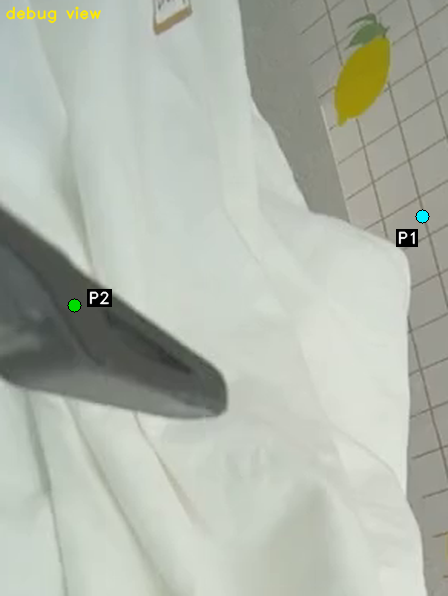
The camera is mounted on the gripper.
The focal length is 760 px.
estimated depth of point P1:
0.954 m
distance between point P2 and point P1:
0.910 m
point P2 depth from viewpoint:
0.084 m
